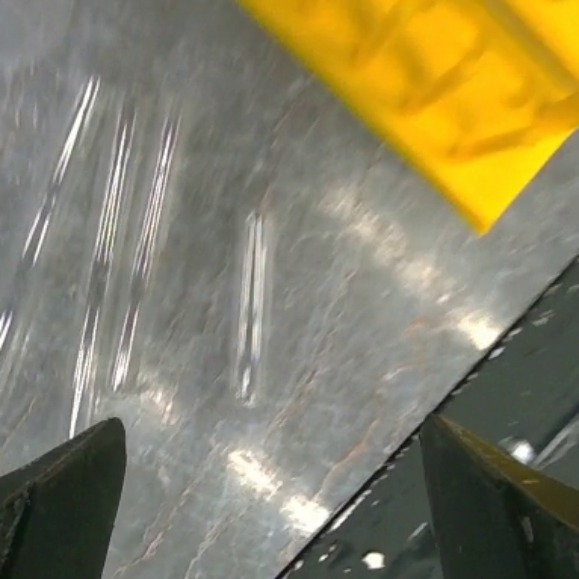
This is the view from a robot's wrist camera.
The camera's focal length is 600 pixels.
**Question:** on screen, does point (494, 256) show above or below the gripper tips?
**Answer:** In the photo, point (494, 256) is above the gripper tips.

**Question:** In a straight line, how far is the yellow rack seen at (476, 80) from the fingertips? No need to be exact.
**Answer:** From the end effector fingertips to the yellow rack seen at (476, 80) it is 9 in.

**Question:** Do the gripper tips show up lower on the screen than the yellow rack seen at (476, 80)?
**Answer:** Yes.

